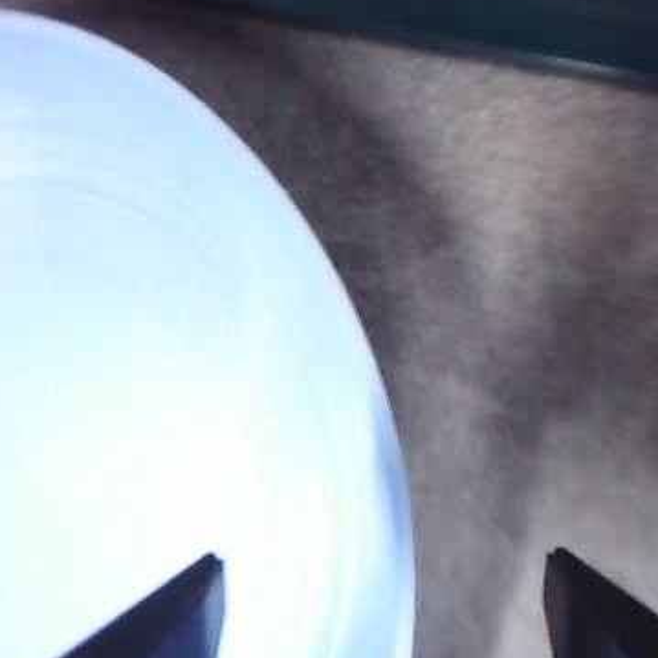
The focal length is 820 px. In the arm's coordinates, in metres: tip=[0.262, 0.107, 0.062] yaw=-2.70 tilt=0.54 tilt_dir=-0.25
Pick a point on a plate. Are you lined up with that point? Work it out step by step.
Plate: pixel (79, 363)
Spot straight below the gripper: (464, 531)
Offset right in the image ≈ -0.087 m
Offset up in the image ≈ 0.030 m
Image right, in the arm's axes = (cos(yaw), sin(yaw)) = (cos(-2.70), sin(-2.70)) = (-0.904, -0.427)
Image up, in the arm's axes = (-sin(yaw), cos(yaw)) = (0.427, -0.904)
Move = offset right × image right + offset up × image up = -0.087 × (-0.904, -0.427) + 0.030 × (0.427, -0.904) = (0.091, 0.010) m
Target = tip + move = (0.262, 0.107) + (0.091, 0.010) = (0.353, 0.117) m
Length of the move = √(0.091² + 0.010²) = 0.092 m
Lined up (within 0.02 m)? 0.092 ≥ 0.02, so no
